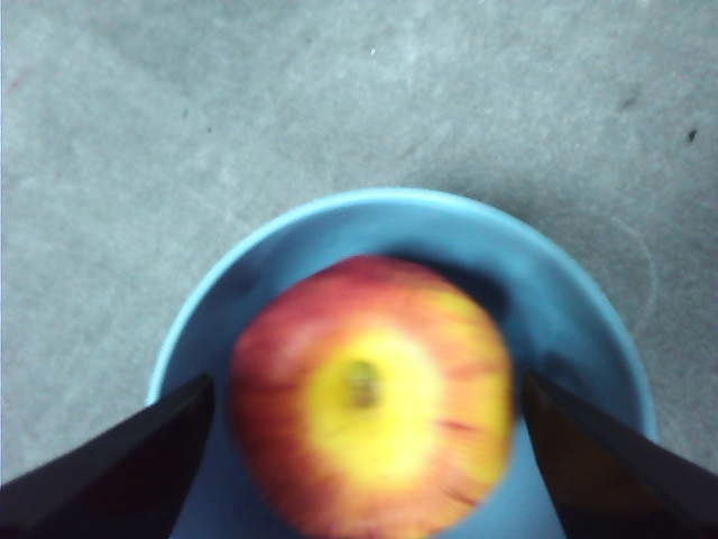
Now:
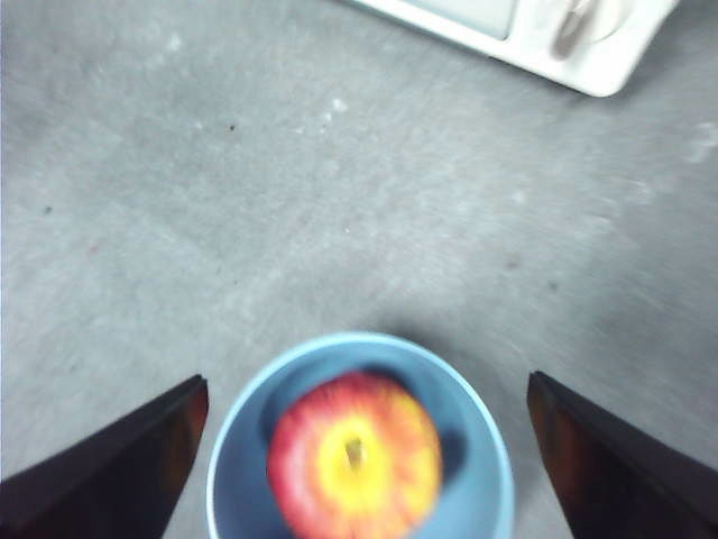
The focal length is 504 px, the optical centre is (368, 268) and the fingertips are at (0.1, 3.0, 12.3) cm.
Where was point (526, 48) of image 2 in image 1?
out of view
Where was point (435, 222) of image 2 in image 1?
[509, 37]
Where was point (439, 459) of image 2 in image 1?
[511, 391]
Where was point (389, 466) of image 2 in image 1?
[424, 410]
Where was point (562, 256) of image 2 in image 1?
[707, 88]
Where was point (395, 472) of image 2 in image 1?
[434, 418]
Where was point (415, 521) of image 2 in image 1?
[476, 496]
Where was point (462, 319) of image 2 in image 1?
[547, 186]
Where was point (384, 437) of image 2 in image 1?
[415, 361]
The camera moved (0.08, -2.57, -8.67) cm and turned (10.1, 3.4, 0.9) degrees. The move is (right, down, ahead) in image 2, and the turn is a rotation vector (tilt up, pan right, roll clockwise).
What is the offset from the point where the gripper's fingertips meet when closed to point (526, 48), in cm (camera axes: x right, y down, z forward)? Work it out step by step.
In image 1: out of view, so can't triangulate
Depth by eye ≈ 27.3 cm
Right of the camera = (x - centre x) · depth / focal length = (526 - 368) · 27.3 / 504 = 8.6 cm
Down from the camera = (y - centre y) · depth / focal length = (48 - 268) · 27.3 / 504 = -11.9 cm
From the fingertips = (right, down, depth) - fingertips = (8.6, -11.9, 27.3) - (0.1, 3.0, 12.3) = (8.5, -14.9, 15.0) cm
Is that point where the fingertips would close? no
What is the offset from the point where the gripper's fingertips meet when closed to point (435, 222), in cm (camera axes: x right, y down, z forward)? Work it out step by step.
In image 1: (509, 37)
Lens distortion: small
Without the rotation = (509, 37) rotated by (-10.1, -3.4, -0.9) degrees = (467, 138)
Parallax in y = 138 - 222 = -84 px
Pixels from centre = 138 - 268 = -130 px
Depth = (focal length · move down - pixels from centre · move ahead) / parallax = (504 · (-2.57) - (-130) · (-8.67)) / (-84) = (-1295.28 - 1127.1) / (-84) = -2422.38 / (-84) = 28.8 cm
Right of the camera = (x - centre x) · depth / focal length = (435 - 368) · 28.8 / 504 = 3.8 cm
Down from the camera = (y - centre y) · depth / focal length = (222 - 268) · 28.8 / 504 = -2.6 cm
From the fingertips = (right, down, depth) - fingertips = (3.8, -2.6, 28.8) - (0.1, 3.0, 12.3) = (3.7, -5.6, 16.5) cm
Is that point where the fingertips would close? no
